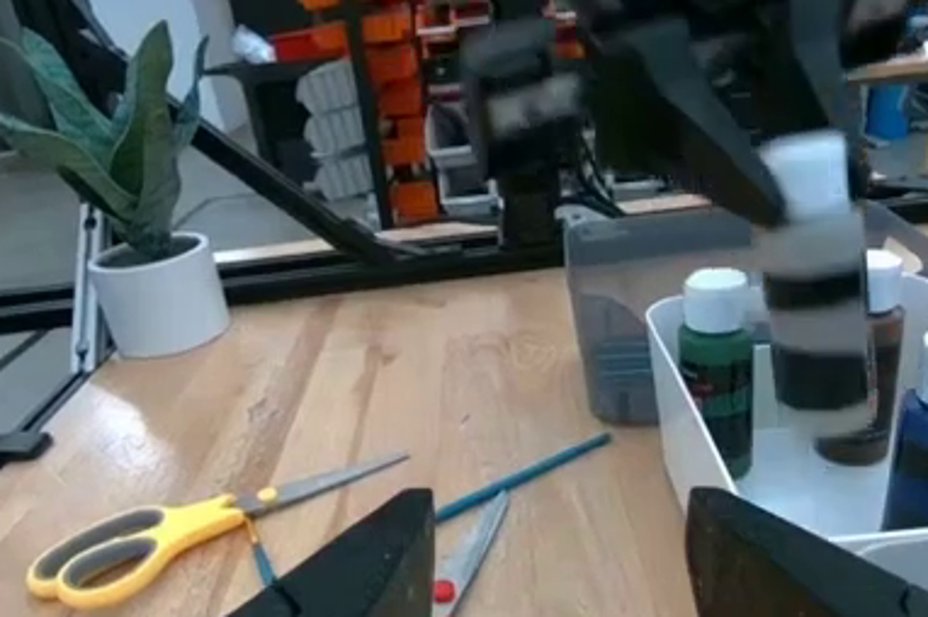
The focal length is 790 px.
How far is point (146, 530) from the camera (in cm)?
40.5
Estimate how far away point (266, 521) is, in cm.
40.3
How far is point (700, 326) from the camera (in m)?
0.35
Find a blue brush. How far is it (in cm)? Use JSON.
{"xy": [579, 450], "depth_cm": 42.3}
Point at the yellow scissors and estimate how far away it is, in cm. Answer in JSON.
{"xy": [98, 569], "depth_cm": 38.1}
